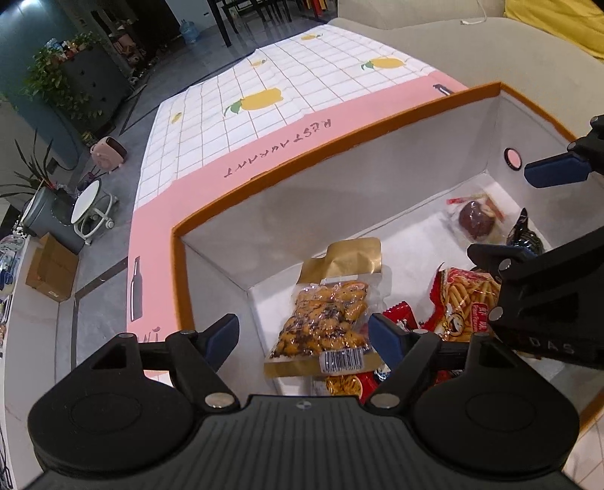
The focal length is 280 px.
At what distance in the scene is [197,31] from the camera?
3.17 metres

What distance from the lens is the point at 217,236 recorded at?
20.3 cm

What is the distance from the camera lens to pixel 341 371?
0.563 feet

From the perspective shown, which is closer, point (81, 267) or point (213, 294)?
point (213, 294)

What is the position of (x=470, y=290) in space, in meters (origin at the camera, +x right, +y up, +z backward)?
(0.106, -0.024, -0.158)

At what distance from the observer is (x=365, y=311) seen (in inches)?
7.54

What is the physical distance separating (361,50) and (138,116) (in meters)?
2.40

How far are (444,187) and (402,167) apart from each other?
2.91 inches

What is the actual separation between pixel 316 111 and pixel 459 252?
0.30 m

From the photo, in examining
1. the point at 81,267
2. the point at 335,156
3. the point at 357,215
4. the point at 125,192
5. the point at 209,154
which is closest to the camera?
the point at 335,156

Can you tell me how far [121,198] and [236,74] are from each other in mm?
1099

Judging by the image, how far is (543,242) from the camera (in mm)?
199

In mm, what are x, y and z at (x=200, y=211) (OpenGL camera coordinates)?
(-71, 28, -179)

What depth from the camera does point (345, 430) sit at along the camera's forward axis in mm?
51

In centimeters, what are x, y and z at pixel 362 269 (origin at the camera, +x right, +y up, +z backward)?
(4.3, -1.2, -21.1)

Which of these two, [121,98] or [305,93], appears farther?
[121,98]

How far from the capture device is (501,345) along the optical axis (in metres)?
0.08

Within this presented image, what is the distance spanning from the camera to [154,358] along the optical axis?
0.09m

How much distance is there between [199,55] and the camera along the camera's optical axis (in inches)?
98.84

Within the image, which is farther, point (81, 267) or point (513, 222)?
point (81, 267)

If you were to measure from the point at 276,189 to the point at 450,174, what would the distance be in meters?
0.17

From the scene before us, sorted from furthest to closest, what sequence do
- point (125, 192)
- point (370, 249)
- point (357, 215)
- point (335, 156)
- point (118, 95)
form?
point (118, 95) → point (125, 192) → point (357, 215) → point (370, 249) → point (335, 156)

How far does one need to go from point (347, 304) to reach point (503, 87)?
0.737 feet
